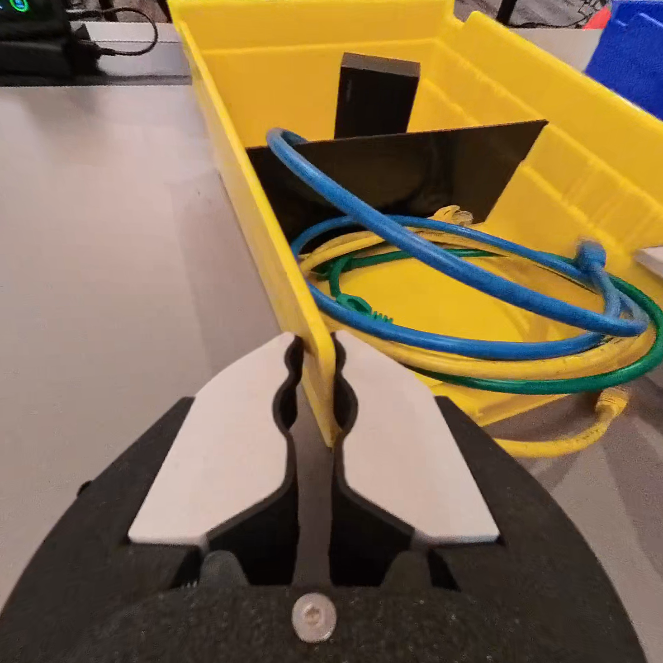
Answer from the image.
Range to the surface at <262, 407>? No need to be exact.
9 cm
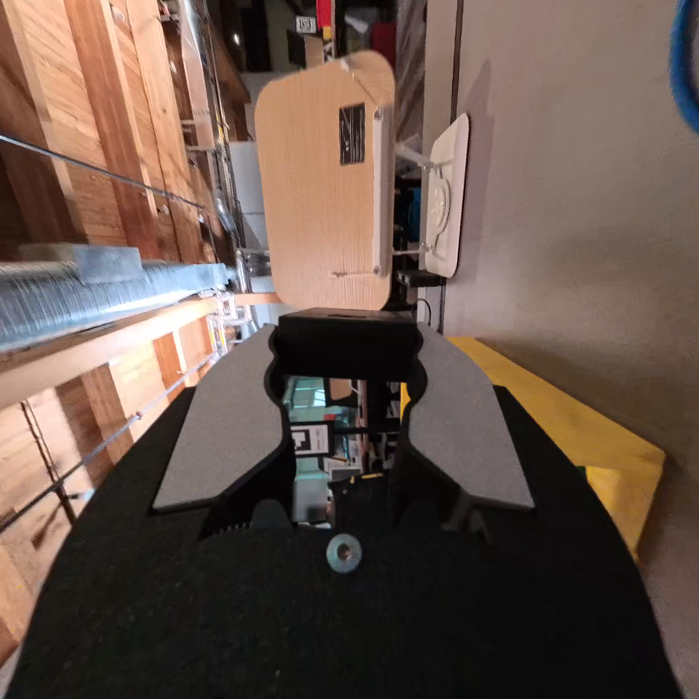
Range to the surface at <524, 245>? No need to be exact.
30 cm
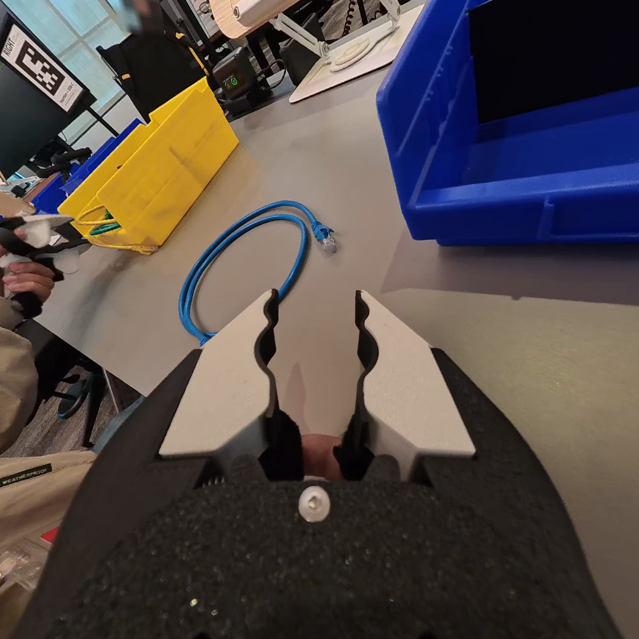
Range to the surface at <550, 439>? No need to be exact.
11 cm
